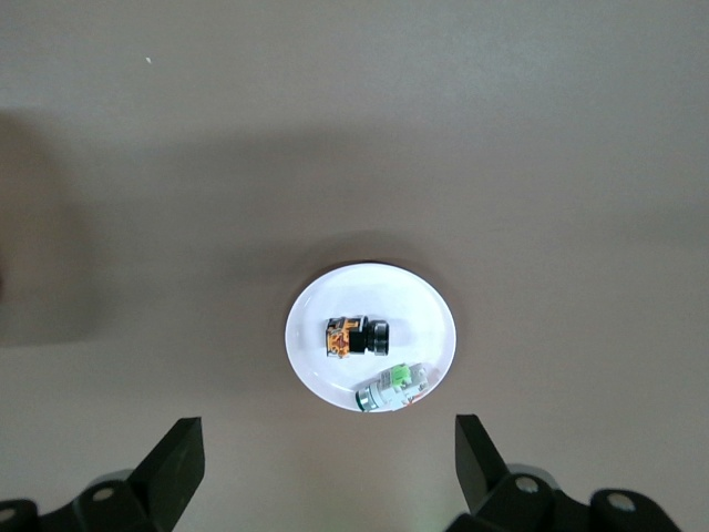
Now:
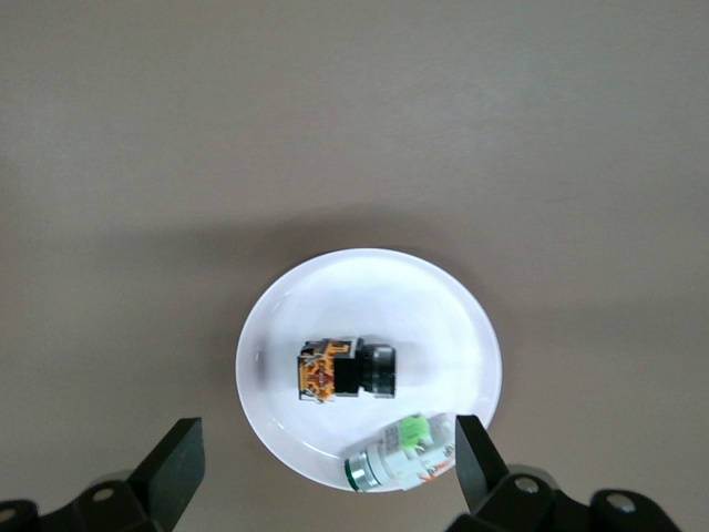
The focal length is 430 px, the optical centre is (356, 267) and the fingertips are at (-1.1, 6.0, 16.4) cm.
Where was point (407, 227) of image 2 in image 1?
[398, 246]
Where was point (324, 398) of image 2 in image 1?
[342, 355]
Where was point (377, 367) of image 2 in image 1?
[376, 336]
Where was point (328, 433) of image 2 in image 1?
[345, 376]
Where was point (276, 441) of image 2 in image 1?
[312, 382]
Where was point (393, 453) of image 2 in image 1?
[386, 389]
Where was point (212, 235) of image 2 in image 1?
[266, 251]
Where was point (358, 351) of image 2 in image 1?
[364, 327]
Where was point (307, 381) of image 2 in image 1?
[332, 345]
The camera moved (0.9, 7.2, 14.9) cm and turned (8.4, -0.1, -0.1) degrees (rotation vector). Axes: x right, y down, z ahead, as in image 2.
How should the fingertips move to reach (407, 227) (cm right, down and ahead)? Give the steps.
Match in image 1: (398, 246)
Lens distortion: small
Corrected for the turn = (398, 246) rotated by (-8.4, 0.1, 0.1) degrees = (399, 309)
Disparity in y = 309 - 227 = 82 px
Pixels from centre = 309 - 267 = 42 px
Depth = (focal length × move down - pixels from centre × move ahead) / disparity = (430 × 7.2 - 42 × 14.9) / 82 = (3096 - 625.8) / 82 = 2470.2 / 82 = 30.1 cm
Right of the camera = (x - centre x) × depth / focal length = (407 - 356) × 30.1 / 430 = 3.6 cm
Down from the camera = (y - centre y) × depth / focal length = (227 - 267) × 30.1 / 430 = -2.8 cm
Offset = (right, down, depth) - fingertips = (3.6, -2.8, 30.1) - (-1.1, 6.0, 16.4) = (4.7, -8.8, 13.7) cm
If I closed now, would that point be between the fingertips? no
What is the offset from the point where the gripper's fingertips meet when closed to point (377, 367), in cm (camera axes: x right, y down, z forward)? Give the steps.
Match in image 1: (376, 336)
Lens distortion: small
Corrected for the turn = (376, 336) rotated by (-8.4, 0.1, 0.1) degrees = (377, 403)
Disparity in y = 403 - 367 = 36 px
Pixels from centre = 403 - 267 = 136 px
Depth = (focal length × move down - pixels from centre × move ahead) / disparity = (430 × 7.2 - 136 × 14.9) / 36 = (3096 - 2026.4) / 36 = 1069.6 / 36 = 29.7 cm
Right of the camera = (x - centre x) × depth / focal length = (377 - 356) × 29.7 / 430 = 1.5 cm
Down from the camera = (y - centre y) × depth / focal length = (367 - 267) × 29.7 / 430 = 6.9 cm
Offset = (right, down, depth) - fingertips = (1.5, 6.9, 29.7) - (-1.1, 6.0, 16.4) = (2.6, 0.9, 13.3) cm
If I closed now, would that point be between the fingertips? no
